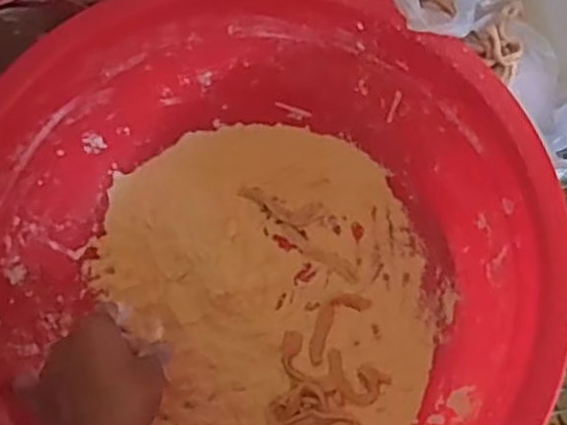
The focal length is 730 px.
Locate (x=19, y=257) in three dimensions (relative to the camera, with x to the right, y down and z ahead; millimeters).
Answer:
(-210, 38, 593)

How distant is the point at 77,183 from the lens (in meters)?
0.632

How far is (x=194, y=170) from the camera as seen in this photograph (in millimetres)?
668

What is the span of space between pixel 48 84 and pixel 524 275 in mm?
377

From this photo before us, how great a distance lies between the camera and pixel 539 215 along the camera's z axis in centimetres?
49.6

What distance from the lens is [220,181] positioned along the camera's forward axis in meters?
0.671

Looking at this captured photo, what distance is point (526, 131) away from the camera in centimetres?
50.5

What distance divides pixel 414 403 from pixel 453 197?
17.5cm

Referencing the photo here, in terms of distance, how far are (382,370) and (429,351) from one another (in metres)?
0.044

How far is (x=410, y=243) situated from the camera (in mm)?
648

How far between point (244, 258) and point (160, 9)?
21.5 cm

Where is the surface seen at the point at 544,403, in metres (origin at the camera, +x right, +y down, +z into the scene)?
(0.168, 0.123, 0.454)

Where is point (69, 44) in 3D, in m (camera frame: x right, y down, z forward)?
(-0.155, -0.121, 0.558)

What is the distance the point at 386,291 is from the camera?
0.640 meters

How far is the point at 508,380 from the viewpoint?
0.493m

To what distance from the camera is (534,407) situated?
45.7cm
